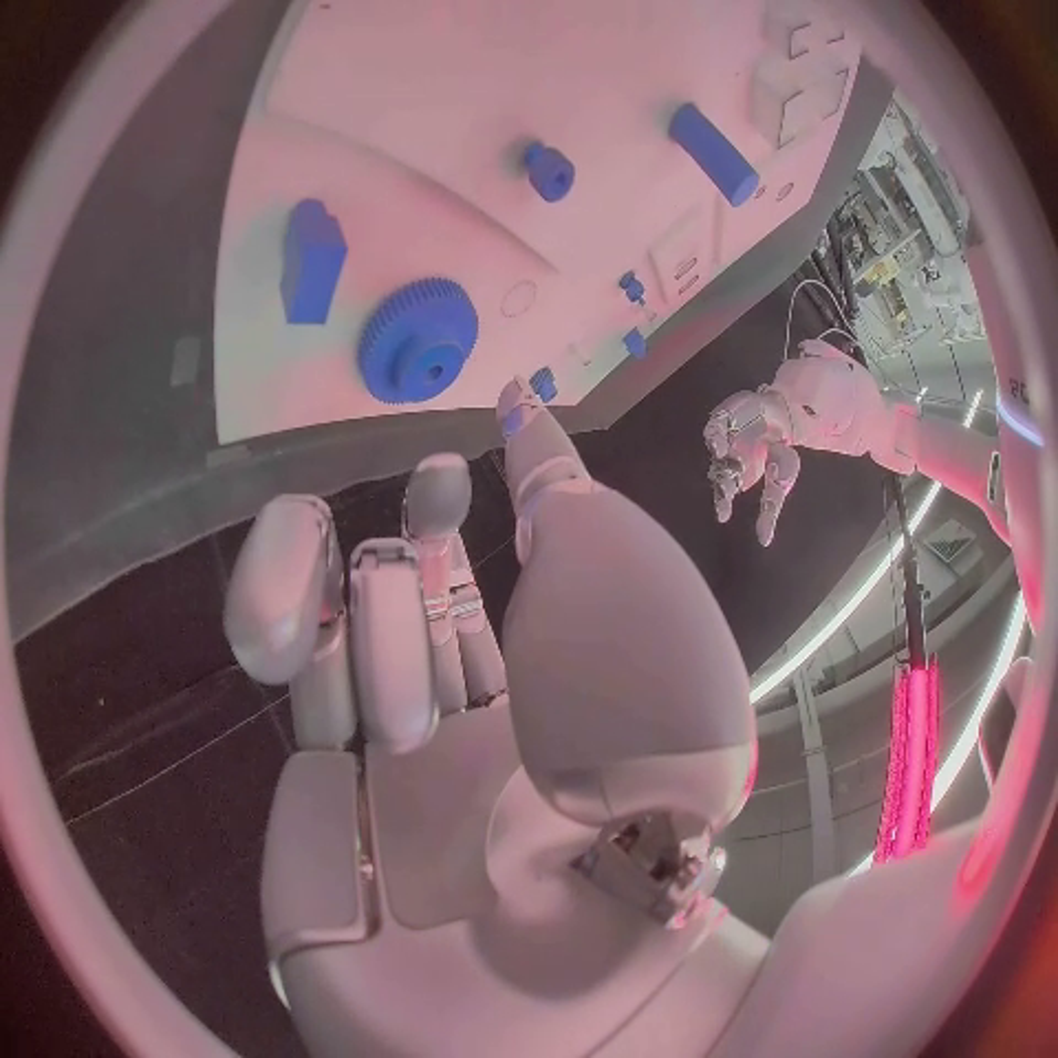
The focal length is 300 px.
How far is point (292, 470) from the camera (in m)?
0.16
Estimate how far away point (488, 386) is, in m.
0.22
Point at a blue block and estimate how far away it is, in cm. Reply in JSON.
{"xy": [311, 258], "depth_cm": 5.1}
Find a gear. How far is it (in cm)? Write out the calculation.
Position in the image: (422, 340)
Endpoints: (368, 390), (463, 295)
Span in the image = sqrt((463 - 368)^2 + (390 - 295)^2) = 134 px
Real span ≈ 5.7 cm
Distance = focal length * real span / span in the image = 300 * 5.7 / 134 = 12.8 cm
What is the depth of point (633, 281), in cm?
18.4
